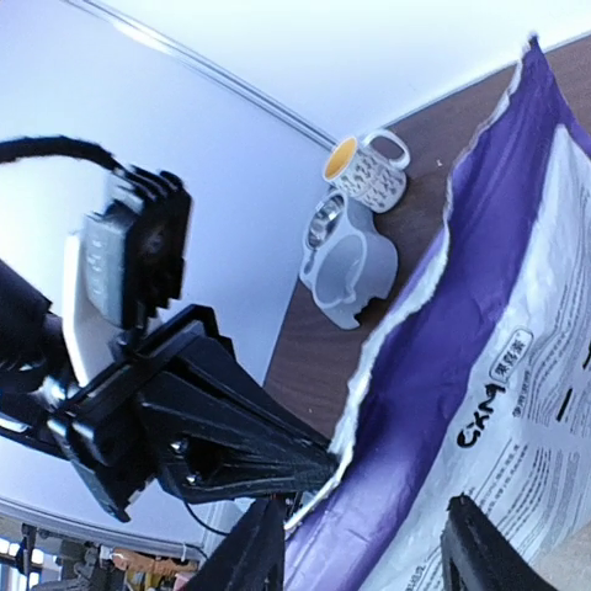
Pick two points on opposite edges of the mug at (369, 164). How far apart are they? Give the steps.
Real size ~ 13.3 cm
Endpoints: (337, 147), (405, 184)
Size in pixels = sqrt((405 - 337)**2 + (184 - 147)**2) = 77 px
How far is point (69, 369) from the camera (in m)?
0.168
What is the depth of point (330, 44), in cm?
71.3
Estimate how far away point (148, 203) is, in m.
0.116
